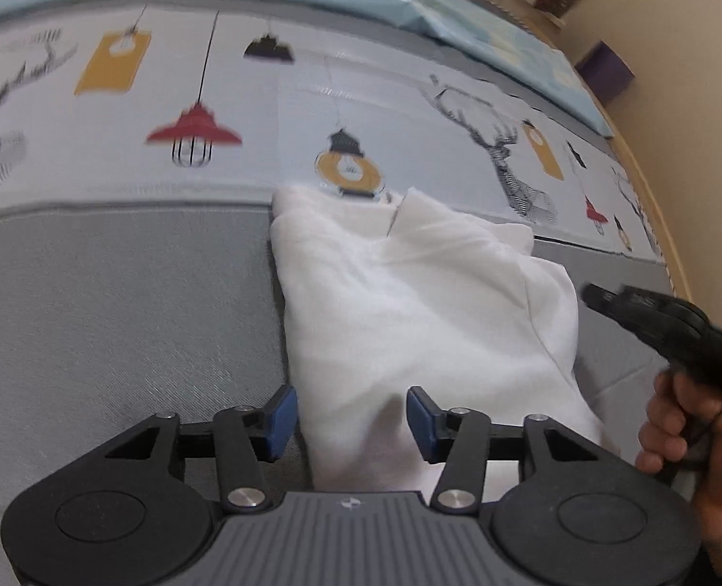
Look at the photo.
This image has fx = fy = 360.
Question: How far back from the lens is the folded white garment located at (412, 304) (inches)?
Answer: 8.0 inches

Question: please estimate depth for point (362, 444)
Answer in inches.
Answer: 6.3 inches

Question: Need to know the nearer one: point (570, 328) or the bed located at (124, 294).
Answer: the bed located at (124, 294)

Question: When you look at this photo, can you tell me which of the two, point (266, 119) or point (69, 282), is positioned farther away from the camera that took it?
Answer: point (266, 119)

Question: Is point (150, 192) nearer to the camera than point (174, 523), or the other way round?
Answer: point (174, 523)

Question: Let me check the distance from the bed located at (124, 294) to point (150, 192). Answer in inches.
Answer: 3.0 inches

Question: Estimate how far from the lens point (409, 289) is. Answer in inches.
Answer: 8.2 inches

